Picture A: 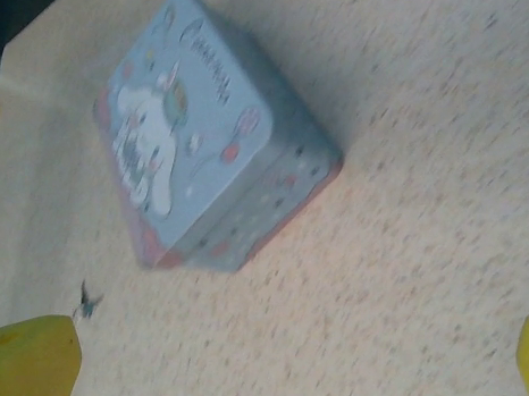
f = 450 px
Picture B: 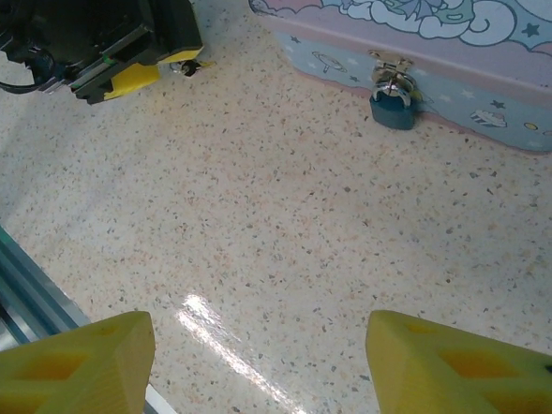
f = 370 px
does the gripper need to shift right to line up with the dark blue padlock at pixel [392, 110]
Yes.

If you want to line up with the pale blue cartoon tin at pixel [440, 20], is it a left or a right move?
Right.

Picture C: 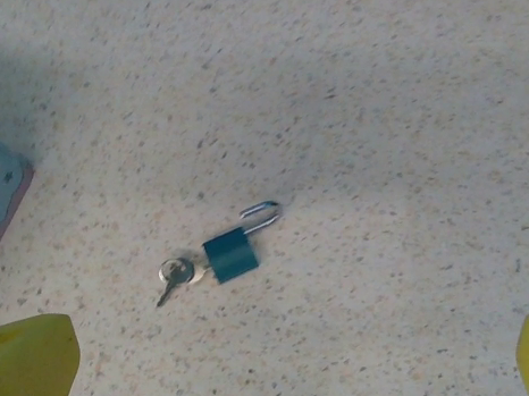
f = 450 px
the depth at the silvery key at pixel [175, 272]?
245 millimeters.

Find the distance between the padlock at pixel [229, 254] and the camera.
242 millimeters.

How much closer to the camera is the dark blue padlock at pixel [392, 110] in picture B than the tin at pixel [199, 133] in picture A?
62 millimeters.

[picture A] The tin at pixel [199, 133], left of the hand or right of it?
Left.

